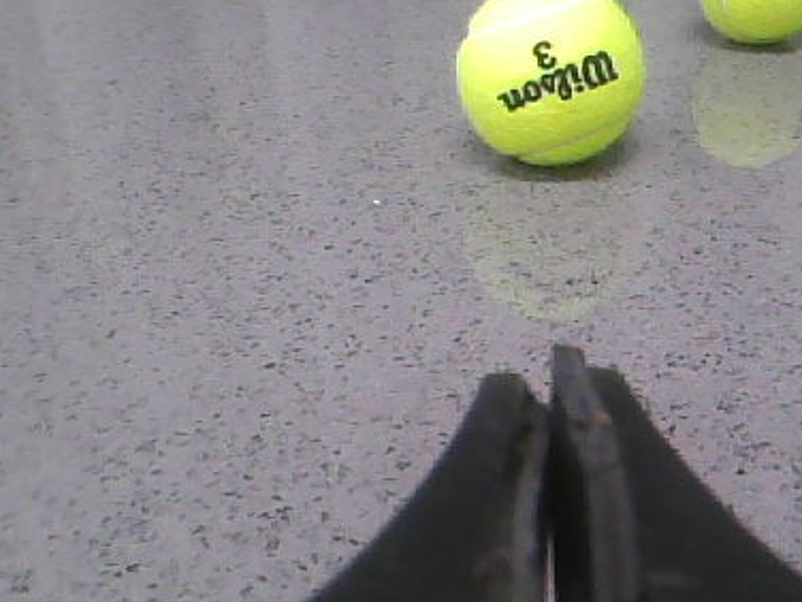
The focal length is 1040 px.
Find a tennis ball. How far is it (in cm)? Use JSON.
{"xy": [551, 52], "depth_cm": 35.8}
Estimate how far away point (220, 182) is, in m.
0.382
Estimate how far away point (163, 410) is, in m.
0.257
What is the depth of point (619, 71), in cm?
36.6
